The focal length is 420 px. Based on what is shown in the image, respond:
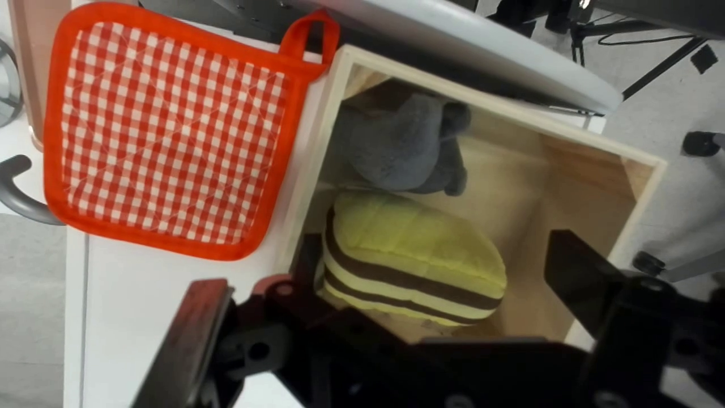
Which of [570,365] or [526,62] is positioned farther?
[526,62]

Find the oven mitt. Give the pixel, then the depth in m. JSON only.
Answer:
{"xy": [170, 132], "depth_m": 0.195}

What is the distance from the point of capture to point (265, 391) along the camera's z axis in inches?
9.64

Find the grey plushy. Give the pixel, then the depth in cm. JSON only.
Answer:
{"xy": [396, 141], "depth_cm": 15.4}

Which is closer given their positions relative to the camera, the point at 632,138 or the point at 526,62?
the point at 526,62

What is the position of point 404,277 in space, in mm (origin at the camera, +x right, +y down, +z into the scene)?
(17, 30, 170)

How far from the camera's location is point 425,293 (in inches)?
6.88

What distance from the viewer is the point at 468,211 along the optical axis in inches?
8.74

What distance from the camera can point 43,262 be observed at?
1.076 m

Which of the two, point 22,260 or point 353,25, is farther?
point 22,260

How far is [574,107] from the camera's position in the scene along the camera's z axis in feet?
0.702

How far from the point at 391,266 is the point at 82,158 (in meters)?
0.150

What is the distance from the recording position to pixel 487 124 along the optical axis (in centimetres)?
20.6

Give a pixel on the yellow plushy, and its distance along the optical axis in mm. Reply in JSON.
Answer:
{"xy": [417, 255], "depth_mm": 170}

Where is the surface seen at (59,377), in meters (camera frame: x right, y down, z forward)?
(-0.859, 0.495, 1.185)

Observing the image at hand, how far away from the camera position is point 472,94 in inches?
5.85

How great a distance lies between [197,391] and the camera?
7.5 centimetres

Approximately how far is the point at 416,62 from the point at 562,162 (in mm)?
90
